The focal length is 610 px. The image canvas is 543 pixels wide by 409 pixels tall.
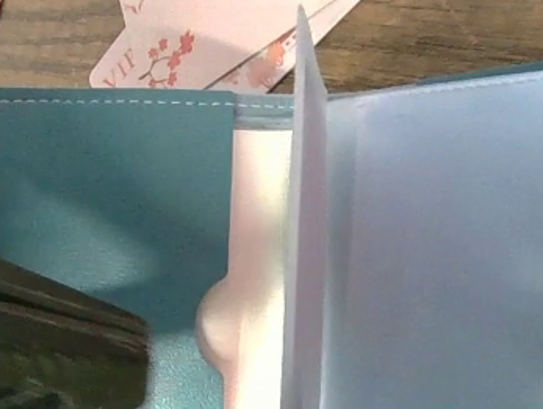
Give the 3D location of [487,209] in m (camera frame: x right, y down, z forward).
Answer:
(0.037, 0.001, 0.112)

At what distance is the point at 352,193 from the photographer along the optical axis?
0.127m

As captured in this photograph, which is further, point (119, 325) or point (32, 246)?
point (32, 246)

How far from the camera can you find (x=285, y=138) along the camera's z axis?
132 mm

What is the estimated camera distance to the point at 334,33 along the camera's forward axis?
146mm

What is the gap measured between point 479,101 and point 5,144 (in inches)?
3.86

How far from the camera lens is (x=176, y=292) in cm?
13.2

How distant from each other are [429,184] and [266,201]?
34mm

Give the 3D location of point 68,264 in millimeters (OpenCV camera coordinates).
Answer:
(-46, 13, 133)

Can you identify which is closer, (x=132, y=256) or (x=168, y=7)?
(x=132, y=256)

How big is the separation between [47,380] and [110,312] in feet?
0.057

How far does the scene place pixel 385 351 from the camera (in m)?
0.124

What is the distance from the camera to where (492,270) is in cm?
11.2

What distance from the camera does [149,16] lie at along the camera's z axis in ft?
0.593

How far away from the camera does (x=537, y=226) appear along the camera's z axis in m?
0.108

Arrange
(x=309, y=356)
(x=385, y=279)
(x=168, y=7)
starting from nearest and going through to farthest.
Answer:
(x=309, y=356), (x=385, y=279), (x=168, y=7)

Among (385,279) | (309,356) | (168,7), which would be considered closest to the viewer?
(309,356)

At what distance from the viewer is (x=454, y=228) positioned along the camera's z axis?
0.377ft

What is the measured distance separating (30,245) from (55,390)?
0.148ft

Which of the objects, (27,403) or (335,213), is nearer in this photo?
(27,403)

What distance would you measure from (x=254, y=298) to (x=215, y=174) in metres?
0.028

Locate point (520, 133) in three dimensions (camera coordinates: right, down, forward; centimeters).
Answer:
(4.2, -1.2, 10.9)

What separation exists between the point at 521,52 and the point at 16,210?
0.109 meters
